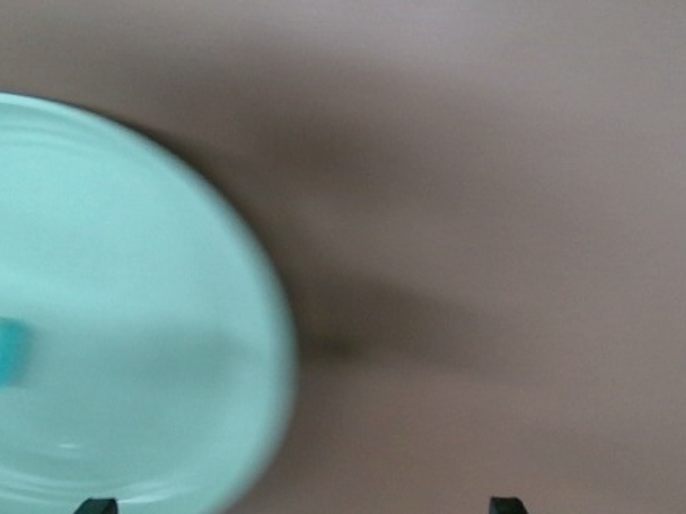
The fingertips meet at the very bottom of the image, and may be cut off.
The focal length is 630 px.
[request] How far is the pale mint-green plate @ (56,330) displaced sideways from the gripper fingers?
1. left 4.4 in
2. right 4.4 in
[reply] 1
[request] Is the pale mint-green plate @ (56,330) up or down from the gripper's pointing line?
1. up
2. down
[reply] 1
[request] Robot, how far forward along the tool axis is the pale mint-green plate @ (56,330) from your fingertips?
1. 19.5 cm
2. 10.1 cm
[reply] 2
